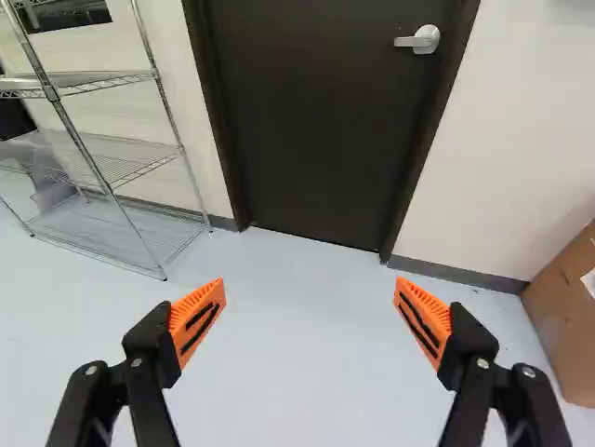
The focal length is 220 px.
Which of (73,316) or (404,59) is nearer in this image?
(404,59)

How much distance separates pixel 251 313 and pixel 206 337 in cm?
20.6

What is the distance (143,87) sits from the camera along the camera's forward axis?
1.03m

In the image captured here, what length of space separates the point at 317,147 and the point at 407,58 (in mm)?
470

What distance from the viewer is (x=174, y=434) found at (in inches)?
3.08

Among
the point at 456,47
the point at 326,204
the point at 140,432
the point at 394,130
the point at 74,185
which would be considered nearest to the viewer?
the point at 140,432

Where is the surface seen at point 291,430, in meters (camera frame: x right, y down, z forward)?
(-0.045, 0.654, 0.727)

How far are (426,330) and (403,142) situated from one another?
989 millimetres

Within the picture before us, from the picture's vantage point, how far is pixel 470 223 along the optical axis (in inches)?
39.78

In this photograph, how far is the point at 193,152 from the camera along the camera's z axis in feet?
3.95

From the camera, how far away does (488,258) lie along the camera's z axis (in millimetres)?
1090

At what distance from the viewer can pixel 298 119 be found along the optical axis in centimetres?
100.8

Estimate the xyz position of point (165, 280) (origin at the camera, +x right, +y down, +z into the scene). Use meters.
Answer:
(-0.737, 0.250, 1.171)

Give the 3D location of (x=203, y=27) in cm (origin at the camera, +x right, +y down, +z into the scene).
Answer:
(-39.1, -79.1, 83.1)

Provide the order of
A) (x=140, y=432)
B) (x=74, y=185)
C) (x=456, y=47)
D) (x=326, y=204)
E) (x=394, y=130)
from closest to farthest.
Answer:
(x=140, y=432), (x=456, y=47), (x=394, y=130), (x=326, y=204), (x=74, y=185)

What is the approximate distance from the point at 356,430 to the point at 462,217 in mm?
955

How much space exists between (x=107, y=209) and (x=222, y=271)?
3.830 ft

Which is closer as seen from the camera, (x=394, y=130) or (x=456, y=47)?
(x=456, y=47)

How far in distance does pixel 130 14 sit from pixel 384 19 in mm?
987

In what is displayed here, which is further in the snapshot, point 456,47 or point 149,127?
point 149,127

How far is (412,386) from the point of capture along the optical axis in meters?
0.84

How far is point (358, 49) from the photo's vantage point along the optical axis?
0.79 meters

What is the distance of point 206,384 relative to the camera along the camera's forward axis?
0.82 m
